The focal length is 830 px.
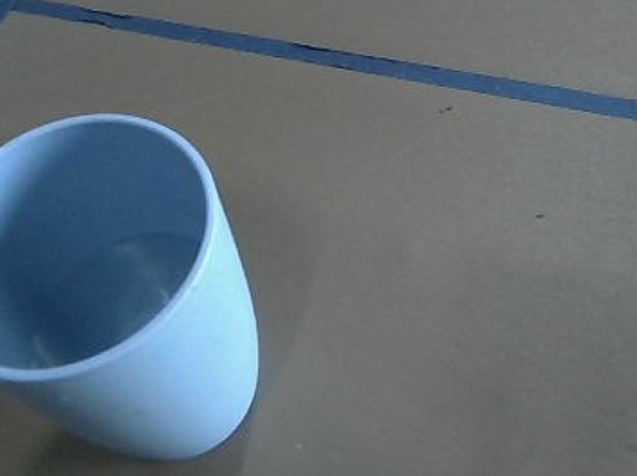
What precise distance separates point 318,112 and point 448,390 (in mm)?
137

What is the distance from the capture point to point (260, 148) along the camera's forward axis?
354 mm

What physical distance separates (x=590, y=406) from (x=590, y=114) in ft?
0.407

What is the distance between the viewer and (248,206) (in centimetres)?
34.0

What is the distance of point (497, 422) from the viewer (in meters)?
0.277

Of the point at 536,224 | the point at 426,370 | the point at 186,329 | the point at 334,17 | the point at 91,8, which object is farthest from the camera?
the point at 91,8

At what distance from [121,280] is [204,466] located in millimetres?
69

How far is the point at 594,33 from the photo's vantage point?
0.358m

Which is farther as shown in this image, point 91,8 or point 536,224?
point 91,8

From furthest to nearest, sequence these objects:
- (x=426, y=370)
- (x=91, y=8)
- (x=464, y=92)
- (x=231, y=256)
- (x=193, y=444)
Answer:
(x=91, y=8), (x=464, y=92), (x=426, y=370), (x=193, y=444), (x=231, y=256)

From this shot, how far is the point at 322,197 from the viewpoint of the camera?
13.22 inches

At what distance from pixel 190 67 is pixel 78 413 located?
0.685 ft

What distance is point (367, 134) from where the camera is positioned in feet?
1.144

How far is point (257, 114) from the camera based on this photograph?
0.365 meters

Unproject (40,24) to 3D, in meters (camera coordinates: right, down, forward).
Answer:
(-0.139, -0.108, 0.419)

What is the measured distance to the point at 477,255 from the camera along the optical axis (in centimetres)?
31.1

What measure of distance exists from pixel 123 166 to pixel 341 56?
6.13 inches

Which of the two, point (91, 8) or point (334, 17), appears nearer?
point (334, 17)

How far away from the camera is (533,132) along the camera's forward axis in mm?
335

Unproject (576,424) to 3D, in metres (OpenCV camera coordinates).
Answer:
(0.084, 0.061, 0.273)

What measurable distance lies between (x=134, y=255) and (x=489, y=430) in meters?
0.133

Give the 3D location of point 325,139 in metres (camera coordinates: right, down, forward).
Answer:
(0.003, -0.042, 0.351)

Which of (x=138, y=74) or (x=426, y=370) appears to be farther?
(x=138, y=74)
